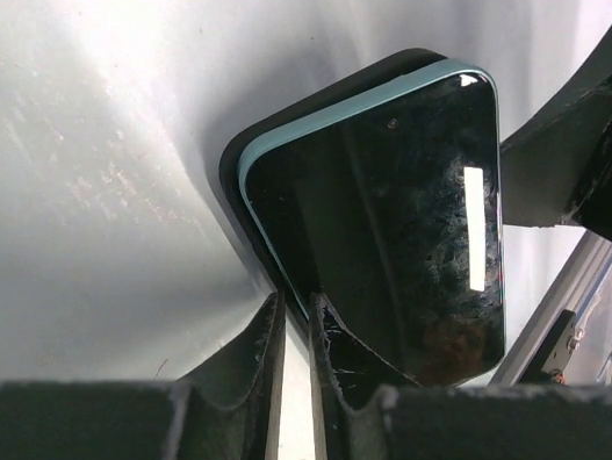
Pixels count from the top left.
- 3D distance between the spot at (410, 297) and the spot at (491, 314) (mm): 43
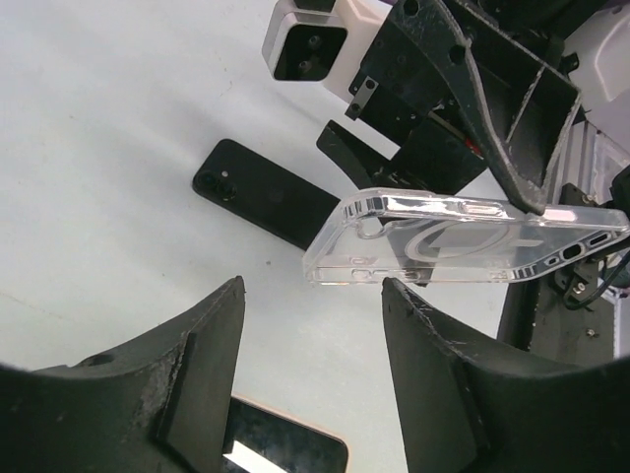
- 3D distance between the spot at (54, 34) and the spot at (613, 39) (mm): 472
